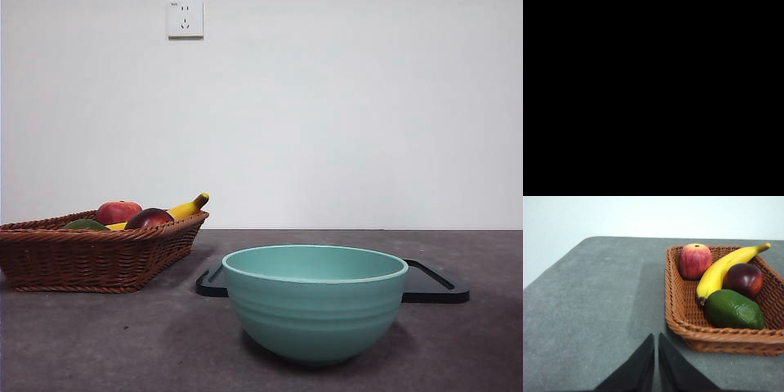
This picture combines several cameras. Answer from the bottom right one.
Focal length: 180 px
Set the gripper width for the red apple at column 694, row 261: how wide is it? Answer in a sentence.
From the image, the width of the red apple at column 694, row 261 is estimated at 68 millimetres.
checking depth order, the wicker basket at column 674, row 310 or the banana at column 723, row 269 nearer the camera? Answer in a sentence.
Depth-wise, of the wicker basket at column 674, row 310 and the banana at column 723, row 269, the nearer is the wicker basket.
How far is the red apple at column 694, row 261 from where the picture was taken? Answer in a sentence.
Looking through the camera, the red apple at column 694, row 261 is about 375 millimetres away.
